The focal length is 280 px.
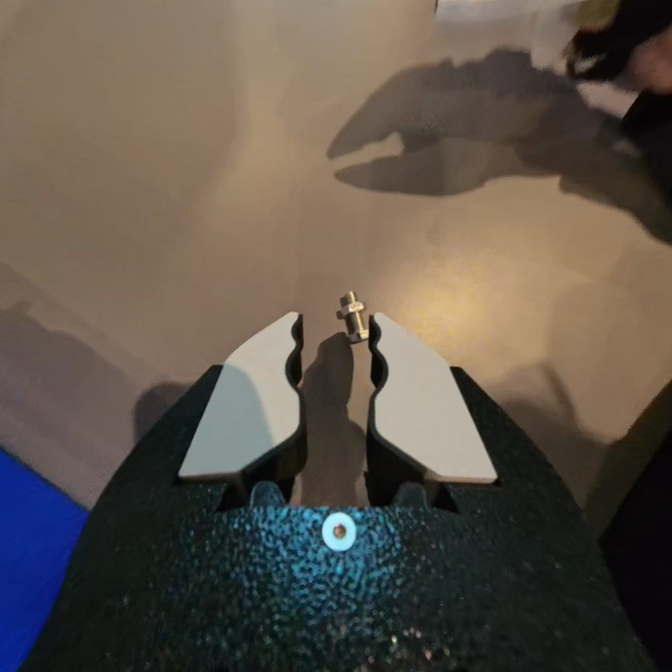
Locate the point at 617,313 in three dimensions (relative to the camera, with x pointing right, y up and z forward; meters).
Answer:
(0.188, 0.015, 0.189)

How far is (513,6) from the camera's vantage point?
10.0cm

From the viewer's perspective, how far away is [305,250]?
0.598ft

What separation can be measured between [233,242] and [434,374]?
150mm

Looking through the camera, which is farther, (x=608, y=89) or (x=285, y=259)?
(x=608, y=89)

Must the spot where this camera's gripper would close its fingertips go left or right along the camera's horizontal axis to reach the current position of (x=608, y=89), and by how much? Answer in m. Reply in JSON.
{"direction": "right", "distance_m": 0.197}

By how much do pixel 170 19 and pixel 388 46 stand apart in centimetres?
15.0

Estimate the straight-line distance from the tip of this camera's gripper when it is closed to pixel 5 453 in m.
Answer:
0.200

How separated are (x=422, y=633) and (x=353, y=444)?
13.5cm

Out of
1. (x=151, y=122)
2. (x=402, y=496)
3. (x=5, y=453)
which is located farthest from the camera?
(x=151, y=122)

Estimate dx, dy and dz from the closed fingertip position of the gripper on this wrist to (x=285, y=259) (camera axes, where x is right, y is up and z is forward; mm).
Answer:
(-33, 40, 37)

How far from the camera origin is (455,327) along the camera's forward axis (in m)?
0.183

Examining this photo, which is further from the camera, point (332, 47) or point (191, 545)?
point (332, 47)

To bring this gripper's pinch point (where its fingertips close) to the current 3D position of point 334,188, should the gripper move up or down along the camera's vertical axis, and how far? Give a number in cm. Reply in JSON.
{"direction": "up", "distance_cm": 8.9}

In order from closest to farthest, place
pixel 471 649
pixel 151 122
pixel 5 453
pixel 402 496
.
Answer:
pixel 471 649 < pixel 402 496 < pixel 5 453 < pixel 151 122

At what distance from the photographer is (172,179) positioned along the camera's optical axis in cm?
18.2

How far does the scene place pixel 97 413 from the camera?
165mm

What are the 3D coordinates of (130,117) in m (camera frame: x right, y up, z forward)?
(-0.134, 0.143, 0.184)

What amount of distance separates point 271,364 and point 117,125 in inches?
8.24

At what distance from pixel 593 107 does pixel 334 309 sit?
0.778 feet

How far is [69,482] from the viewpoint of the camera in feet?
0.525

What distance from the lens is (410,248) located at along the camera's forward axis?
18.6 centimetres

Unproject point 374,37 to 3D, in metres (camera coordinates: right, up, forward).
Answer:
(0.027, 0.210, 0.198)

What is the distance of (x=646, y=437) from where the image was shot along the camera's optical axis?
0.594 ft

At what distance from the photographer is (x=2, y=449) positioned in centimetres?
16.0

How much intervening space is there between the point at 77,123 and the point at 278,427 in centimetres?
24.6
